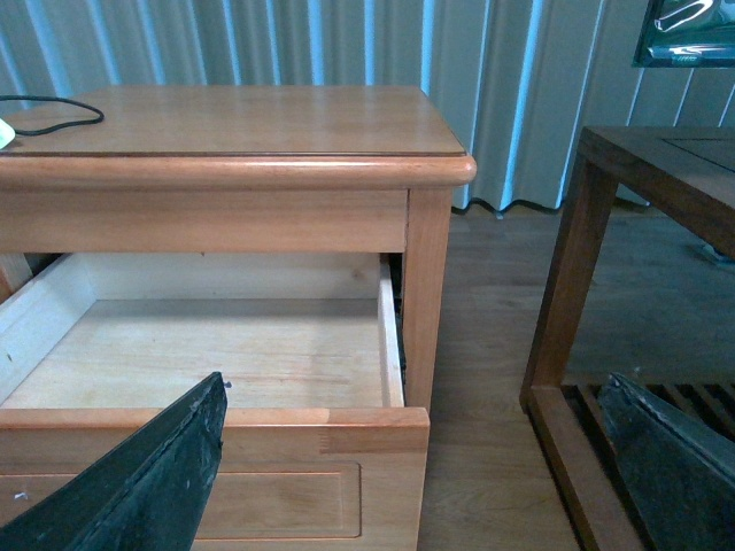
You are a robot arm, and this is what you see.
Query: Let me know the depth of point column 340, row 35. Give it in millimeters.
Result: It's 1369 mm away.
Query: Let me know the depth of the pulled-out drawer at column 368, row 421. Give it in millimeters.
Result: It's 249 mm away.
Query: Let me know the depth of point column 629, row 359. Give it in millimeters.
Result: It's 896 mm away.
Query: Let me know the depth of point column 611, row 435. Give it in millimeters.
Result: It's 96 mm away.
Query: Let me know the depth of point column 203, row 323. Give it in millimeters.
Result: It's 503 mm away.
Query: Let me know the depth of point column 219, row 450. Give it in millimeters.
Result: It's 96 mm away.
